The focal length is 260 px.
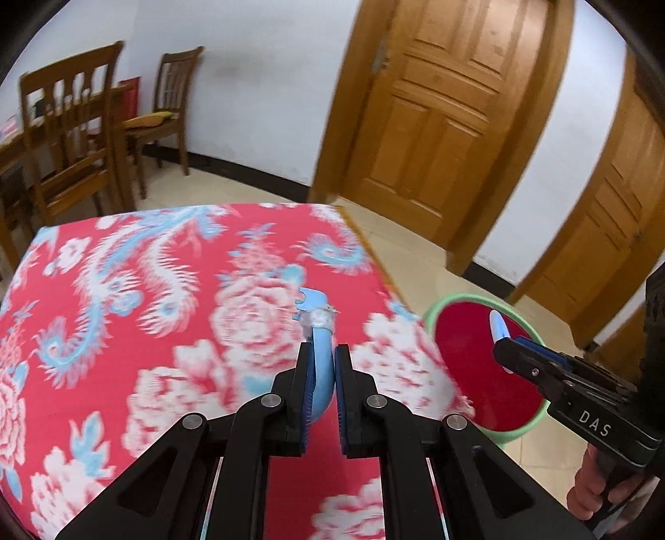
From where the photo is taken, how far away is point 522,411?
0.29 meters

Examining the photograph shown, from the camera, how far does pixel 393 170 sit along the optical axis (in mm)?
1359

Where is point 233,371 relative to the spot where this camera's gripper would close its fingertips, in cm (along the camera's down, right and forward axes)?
(3.7, -7.7, 6.3)

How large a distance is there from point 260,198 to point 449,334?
130.5 centimetres

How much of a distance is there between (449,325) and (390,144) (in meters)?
1.23

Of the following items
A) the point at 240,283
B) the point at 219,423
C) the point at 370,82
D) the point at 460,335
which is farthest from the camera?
the point at 370,82

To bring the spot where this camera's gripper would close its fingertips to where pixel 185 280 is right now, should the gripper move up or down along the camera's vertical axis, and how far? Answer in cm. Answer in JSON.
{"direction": "up", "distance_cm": 3.9}

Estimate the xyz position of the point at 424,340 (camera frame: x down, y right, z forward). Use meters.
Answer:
(0.061, 0.106, 0.260)

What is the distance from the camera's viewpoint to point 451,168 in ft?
3.90

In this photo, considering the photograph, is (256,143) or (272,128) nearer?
(272,128)

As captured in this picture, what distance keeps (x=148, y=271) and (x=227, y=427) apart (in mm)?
248

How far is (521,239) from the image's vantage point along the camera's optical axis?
104.5cm

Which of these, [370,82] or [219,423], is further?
[370,82]

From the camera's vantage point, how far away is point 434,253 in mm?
1423

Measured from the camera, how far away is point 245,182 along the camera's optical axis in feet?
4.90

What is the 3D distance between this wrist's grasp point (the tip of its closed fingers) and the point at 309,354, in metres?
0.03

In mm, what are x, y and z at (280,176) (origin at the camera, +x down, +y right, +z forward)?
(-631, -270, 1398)

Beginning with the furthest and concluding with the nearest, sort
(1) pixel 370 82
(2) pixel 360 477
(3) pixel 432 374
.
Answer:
(1) pixel 370 82 → (3) pixel 432 374 → (2) pixel 360 477

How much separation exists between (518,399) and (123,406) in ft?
1.75

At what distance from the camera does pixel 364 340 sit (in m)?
0.24

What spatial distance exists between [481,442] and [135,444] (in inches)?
8.50

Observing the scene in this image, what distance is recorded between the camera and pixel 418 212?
4.692 feet

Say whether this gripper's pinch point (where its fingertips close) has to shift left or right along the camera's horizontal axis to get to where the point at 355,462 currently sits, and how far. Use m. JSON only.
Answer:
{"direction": "right", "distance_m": 0.022}

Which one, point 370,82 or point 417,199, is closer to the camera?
point 370,82

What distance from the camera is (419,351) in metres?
0.25

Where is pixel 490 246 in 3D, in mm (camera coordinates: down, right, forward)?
(-201, 869, 1153)

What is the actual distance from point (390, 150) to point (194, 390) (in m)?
1.48
